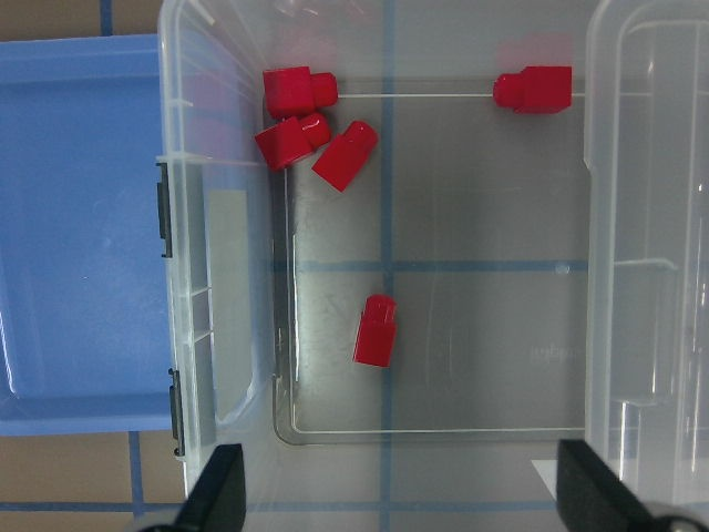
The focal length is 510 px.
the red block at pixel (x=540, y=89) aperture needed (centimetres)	3.5
